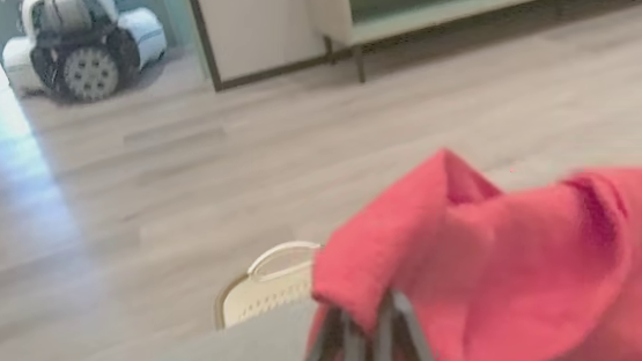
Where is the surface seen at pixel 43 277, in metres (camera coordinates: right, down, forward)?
(-0.591, 0.208, 1.240)

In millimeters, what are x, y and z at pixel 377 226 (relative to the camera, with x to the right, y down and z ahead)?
(10, 8, 103)

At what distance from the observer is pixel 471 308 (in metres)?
0.11

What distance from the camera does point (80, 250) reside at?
1.32 metres

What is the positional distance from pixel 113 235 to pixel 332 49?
1322 mm

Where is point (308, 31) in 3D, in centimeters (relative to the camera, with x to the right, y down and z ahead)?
(-4.4, -57.0, 234.0)

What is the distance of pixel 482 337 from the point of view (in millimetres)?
112

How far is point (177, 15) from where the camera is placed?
2965 mm

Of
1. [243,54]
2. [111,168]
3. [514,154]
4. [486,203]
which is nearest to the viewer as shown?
[486,203]

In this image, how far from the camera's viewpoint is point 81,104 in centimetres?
249.8

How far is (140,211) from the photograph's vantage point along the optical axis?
1.45 metres

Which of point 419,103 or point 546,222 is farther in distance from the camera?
point 419,103

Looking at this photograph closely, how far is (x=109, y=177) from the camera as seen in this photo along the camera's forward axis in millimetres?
1695

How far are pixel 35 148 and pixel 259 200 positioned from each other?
1100 mm

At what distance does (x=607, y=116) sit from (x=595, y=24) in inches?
37.63

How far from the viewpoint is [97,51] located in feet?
8.11

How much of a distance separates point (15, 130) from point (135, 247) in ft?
4.44

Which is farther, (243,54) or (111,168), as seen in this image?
(243,54)

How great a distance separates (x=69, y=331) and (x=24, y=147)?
1.29 meters

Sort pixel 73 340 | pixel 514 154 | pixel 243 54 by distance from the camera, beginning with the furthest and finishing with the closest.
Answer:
pixel 243 54 → pixel 514 154 → pixel 73 340

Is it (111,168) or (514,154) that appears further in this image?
(111,168)

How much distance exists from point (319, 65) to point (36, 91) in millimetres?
1407

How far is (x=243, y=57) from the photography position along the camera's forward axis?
2.29m
